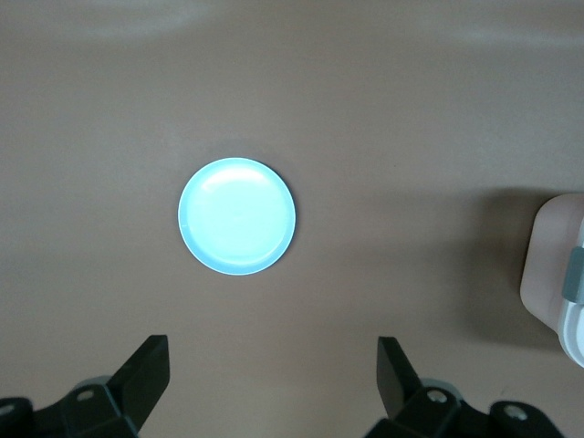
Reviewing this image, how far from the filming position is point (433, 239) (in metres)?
0.562

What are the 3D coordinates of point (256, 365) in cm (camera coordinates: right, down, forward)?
(-6.5, 24.5, 60.6)

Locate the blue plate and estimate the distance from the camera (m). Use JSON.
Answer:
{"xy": [237, 215], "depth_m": 0.570}

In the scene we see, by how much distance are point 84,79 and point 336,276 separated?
51.2 centimetres

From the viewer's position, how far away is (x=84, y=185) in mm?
581

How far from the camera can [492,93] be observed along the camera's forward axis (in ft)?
1.736

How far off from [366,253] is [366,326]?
0.124 metres

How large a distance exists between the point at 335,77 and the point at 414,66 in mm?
120

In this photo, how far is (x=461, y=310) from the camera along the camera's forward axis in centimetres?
57.5

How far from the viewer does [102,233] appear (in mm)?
590

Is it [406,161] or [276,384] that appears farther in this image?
[276,384]

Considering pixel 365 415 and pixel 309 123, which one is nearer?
pixel 309 123

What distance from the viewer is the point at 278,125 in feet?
1.812

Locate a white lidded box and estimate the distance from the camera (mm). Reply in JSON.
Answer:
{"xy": [553, 274], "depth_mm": 462}

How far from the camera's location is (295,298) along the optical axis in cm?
58.7

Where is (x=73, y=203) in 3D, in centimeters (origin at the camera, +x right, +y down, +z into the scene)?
(-37.0, -3.3, 58.6)

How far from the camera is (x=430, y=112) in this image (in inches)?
21.17

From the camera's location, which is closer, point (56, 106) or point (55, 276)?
point (56, 106)

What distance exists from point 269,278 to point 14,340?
475 millimetres
